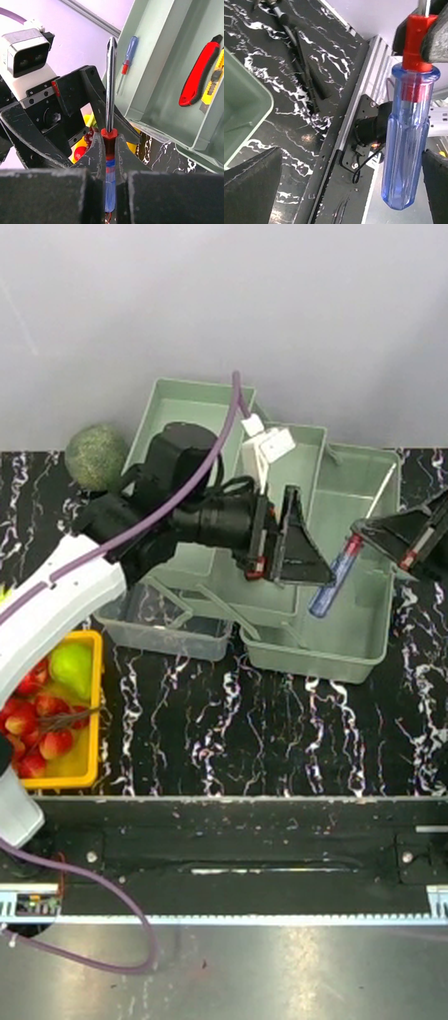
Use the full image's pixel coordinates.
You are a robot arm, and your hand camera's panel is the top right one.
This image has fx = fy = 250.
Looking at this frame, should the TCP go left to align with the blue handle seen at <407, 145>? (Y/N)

N

